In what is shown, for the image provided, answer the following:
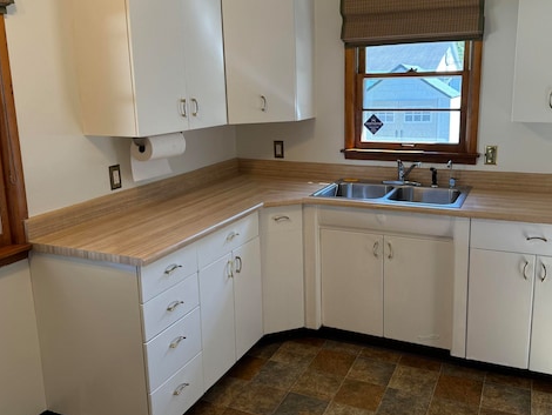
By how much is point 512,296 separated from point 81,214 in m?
2.19

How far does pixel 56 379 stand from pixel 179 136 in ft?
4.25

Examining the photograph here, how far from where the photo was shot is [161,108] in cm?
250

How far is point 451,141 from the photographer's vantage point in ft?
10.3

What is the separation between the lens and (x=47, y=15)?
7.47ft

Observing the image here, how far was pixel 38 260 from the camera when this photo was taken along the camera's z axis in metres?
2.28

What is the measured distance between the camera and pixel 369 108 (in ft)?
11.0

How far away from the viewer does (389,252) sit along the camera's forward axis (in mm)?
2848

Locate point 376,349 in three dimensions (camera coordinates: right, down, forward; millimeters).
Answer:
(592, 834, 3031)

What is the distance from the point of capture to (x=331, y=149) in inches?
136

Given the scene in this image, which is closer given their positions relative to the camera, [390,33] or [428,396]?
[428,396]

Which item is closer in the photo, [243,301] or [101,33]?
[101,33]

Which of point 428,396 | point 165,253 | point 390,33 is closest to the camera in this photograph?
point 165,253

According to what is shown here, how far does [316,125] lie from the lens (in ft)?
11.4

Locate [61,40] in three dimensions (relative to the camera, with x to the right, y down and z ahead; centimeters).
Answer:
(-97, -76, 235)

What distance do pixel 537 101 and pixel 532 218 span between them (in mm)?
621

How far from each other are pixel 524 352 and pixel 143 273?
1947 millimetres

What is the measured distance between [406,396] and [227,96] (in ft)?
6.27

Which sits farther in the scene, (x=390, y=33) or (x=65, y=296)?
(x=390, y=33)

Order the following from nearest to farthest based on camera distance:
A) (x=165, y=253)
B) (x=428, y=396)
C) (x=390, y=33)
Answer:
(x=165, y=253), (x=428, y=396), (x=390, y=33)

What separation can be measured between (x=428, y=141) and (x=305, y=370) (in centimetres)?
158

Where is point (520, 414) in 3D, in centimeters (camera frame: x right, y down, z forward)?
(115, 97, 240)

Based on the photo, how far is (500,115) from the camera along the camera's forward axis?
294 centimetres
